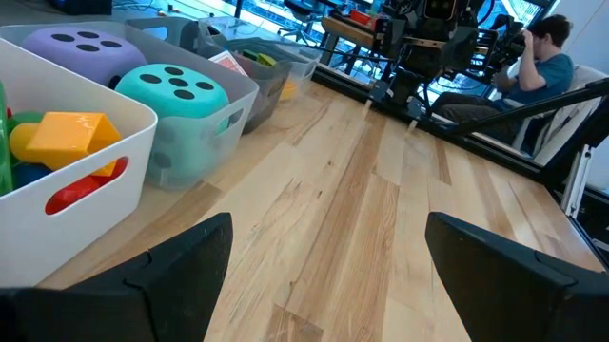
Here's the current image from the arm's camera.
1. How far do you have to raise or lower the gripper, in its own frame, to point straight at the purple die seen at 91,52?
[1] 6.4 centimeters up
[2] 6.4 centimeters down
1
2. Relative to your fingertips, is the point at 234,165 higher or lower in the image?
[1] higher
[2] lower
1
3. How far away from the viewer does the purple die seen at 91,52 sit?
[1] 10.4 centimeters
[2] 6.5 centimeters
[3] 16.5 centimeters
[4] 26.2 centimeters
4
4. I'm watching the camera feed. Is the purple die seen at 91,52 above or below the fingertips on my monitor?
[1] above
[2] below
1
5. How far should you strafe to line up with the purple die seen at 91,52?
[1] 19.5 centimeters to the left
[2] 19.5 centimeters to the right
1
